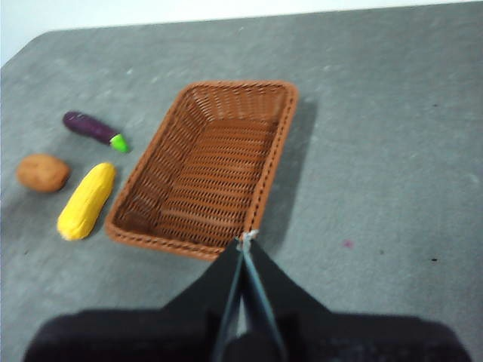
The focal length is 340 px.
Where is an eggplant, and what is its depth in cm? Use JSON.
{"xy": [79, 122], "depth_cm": 60.1}
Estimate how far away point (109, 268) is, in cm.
45.1
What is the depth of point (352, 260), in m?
0.385
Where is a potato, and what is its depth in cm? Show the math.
Location: (42, 173)
Edge pixels: (34, 189), (51, 155)
Span in the image = sqrt((51 - 34)^2 + (189 - 155)^2) = 38 px
Real span: about 6.1 cm
Depth = focal length * real span / span in the image = 340 * 6.1 / 38 = 54.6 cm
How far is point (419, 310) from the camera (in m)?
0.342
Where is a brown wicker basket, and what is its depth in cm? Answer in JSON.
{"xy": [195, 191], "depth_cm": 48.3}
